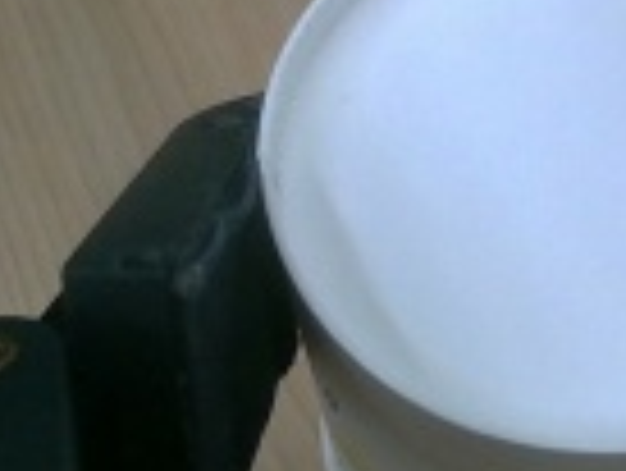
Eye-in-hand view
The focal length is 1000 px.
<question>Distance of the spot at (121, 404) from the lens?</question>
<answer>~73 mm.</answer>
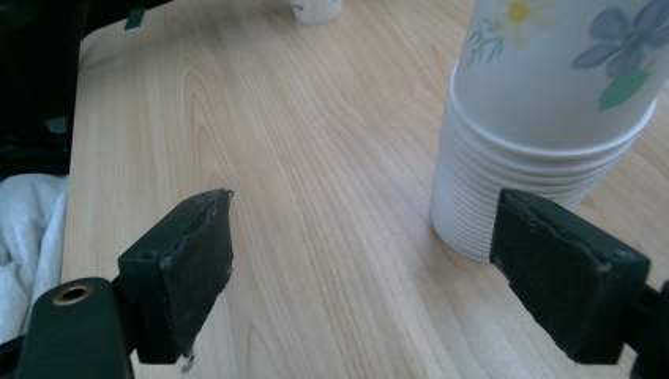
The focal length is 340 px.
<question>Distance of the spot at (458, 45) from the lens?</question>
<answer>~315 mm.</answer>
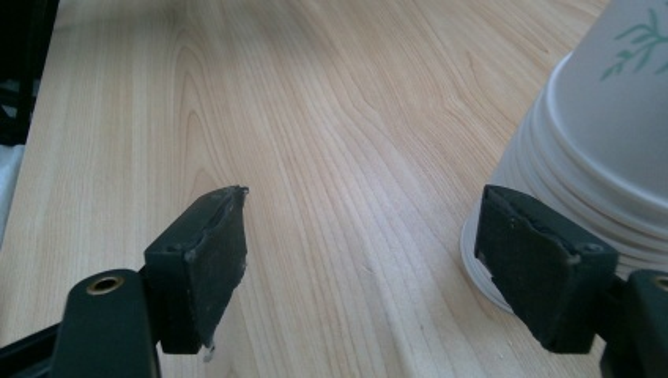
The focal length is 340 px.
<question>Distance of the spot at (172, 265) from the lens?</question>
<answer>~65 mm.</answer>
